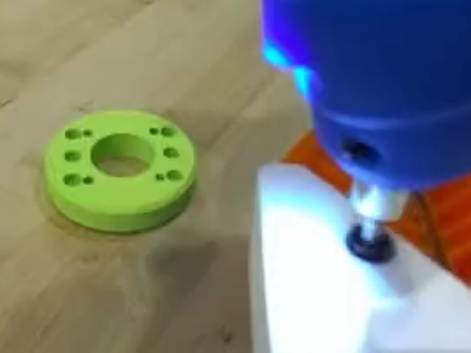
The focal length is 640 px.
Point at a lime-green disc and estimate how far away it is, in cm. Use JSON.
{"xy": [118, 202], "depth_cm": 34.9}
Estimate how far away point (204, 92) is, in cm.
47.2
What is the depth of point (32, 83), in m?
0.459
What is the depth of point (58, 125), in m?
0.424
